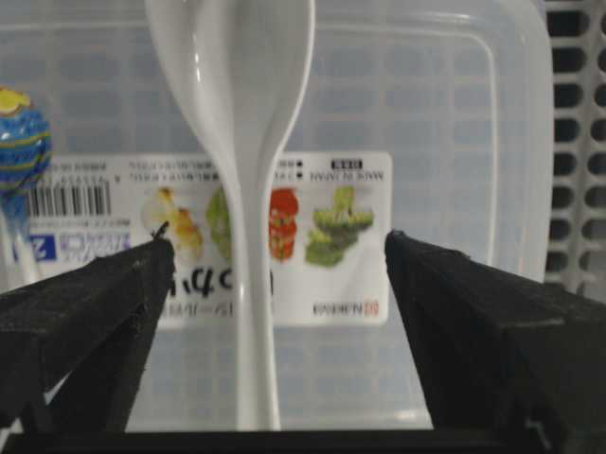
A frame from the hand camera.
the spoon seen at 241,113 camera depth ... 0.169m
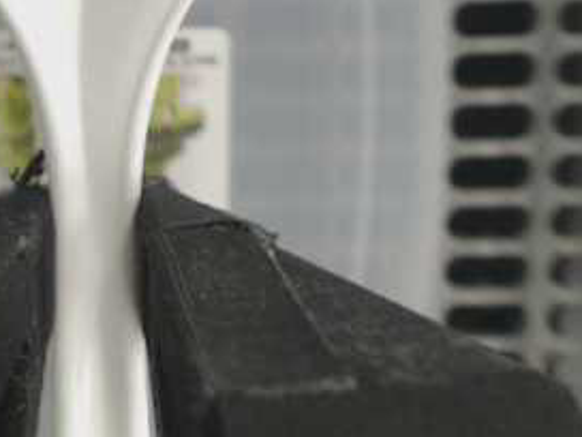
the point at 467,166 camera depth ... 0.401m
